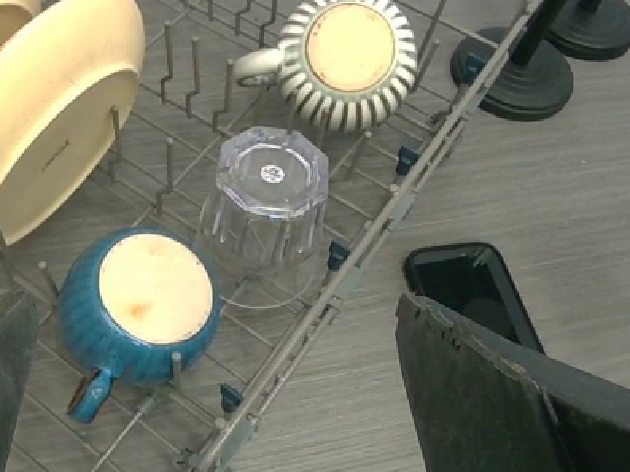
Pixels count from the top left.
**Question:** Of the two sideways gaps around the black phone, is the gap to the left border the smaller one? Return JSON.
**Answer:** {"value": "no"}

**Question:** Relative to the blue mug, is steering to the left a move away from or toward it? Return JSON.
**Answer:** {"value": "toward"}

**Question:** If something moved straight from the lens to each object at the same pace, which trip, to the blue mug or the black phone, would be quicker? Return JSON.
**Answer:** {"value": "the blue mug"}

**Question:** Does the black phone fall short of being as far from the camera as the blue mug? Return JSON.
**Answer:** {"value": "no"}

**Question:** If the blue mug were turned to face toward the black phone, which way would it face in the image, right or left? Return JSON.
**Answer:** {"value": "right"}

